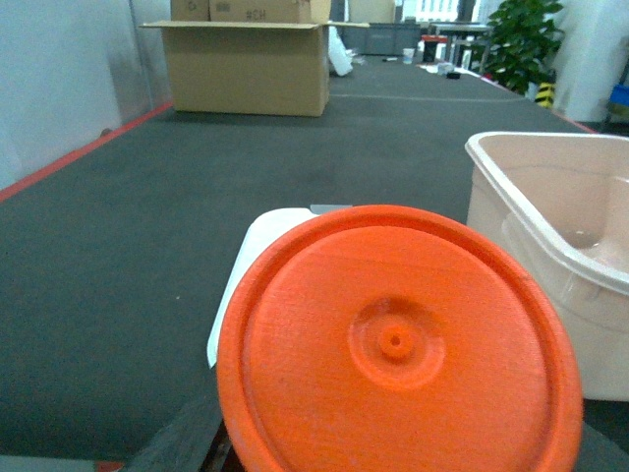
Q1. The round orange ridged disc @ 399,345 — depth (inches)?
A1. 2.6

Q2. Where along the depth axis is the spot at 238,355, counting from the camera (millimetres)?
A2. 65

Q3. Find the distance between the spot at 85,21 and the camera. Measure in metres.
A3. 0.938

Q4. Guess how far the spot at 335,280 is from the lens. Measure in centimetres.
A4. 6.7

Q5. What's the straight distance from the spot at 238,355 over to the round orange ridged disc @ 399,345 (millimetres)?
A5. 27

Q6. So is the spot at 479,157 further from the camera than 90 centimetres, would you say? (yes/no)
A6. no

